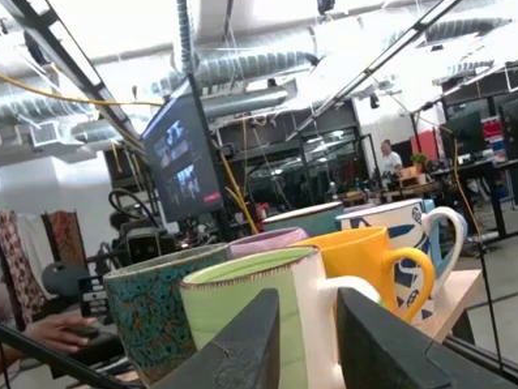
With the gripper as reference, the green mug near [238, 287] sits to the left.
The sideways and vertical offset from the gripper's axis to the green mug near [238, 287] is 3 cm to the left and 5 cm down.
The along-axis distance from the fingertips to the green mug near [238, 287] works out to 10 cm.
